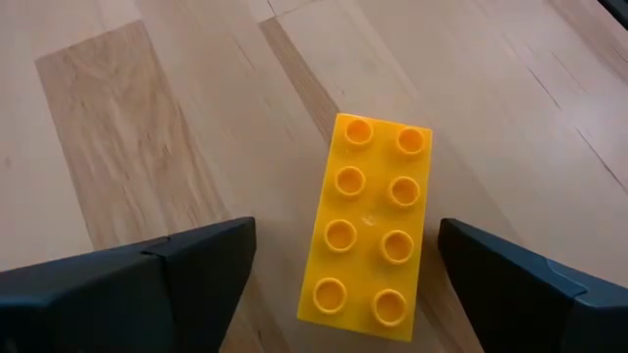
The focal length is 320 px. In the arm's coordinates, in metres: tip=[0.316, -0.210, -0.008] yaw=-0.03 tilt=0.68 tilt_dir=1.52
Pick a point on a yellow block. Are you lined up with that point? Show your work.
Yellow block: pixel (373, 230)
Spot straight below the gripper: (346, 234)
Error right in the picture ≈ 0.004 m
Error up in the picture ≈ -0.004 m
Picture right, in the arm's axes = (cos(yaw), sin(yaw)) = (cos(-0.03), sin(-0.03)) = (1.000, -0.030)
Picture up, in the arm's axes = (-sin(yaw), cos(yaw)) = (0.030, 1.000)
Move = error right × picture right + error up × picture up = 0.004 × (1.000, -0.030) + (-0.004) × (0.030, 1.000) = (0.004, -0.004) m
New position = tip + move = (0.316, -0.210) + (0.004, -0.004) = (0.320, -0.214) m
Distance to move = √(0.004² + (-0.004)²) = 0.006 m
Lined up (within 0.02 m)? 0.006 < 0.02, so yes
